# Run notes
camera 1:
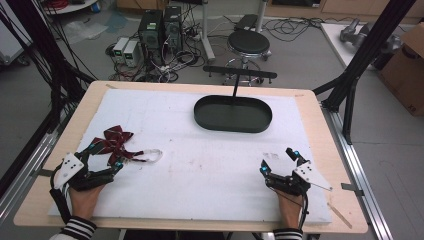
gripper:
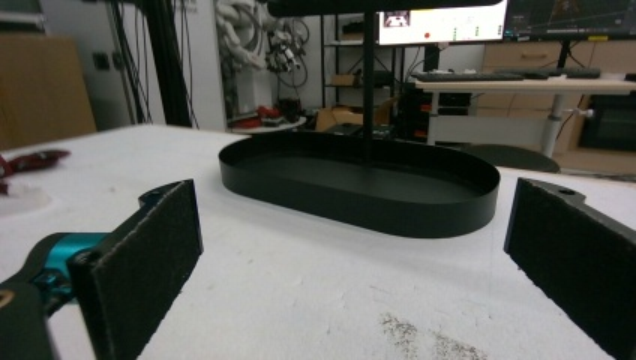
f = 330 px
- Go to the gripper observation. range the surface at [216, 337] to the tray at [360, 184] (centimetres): 23
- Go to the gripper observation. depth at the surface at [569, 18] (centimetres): 140
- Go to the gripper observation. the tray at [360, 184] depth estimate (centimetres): 36
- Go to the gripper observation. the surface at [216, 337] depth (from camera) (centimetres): 17
